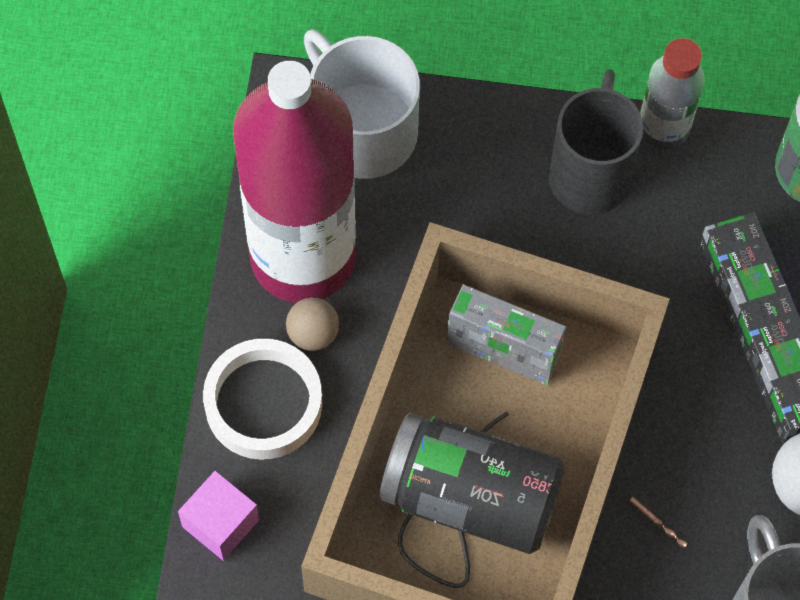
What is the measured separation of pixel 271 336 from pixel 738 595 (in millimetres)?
435

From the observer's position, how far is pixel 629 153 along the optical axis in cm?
177.9

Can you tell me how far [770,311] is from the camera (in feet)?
5.890

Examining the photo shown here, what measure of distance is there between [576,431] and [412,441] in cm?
15.8

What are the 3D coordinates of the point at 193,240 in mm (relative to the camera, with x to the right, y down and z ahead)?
(-238, -68, 2561)

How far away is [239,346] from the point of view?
1.794 meters

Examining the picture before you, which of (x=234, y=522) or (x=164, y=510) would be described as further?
(x=164, y=510)

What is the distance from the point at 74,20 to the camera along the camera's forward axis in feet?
8.750

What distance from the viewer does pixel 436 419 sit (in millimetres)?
1725

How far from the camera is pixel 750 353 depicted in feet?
5.919

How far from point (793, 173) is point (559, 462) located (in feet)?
1.089

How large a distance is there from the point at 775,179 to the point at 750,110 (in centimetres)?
76.6

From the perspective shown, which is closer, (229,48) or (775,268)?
(775,268)

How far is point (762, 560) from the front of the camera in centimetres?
165.0

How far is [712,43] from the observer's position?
2.664 meters

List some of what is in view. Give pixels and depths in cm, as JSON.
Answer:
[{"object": "ball", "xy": [312, 324], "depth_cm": 178.3}, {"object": "box", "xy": [759, 313], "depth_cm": 179.4}]

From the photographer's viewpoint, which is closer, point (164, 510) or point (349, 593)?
point (349, 593)

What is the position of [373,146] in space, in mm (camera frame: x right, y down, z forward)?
(-22, -126, 1821)
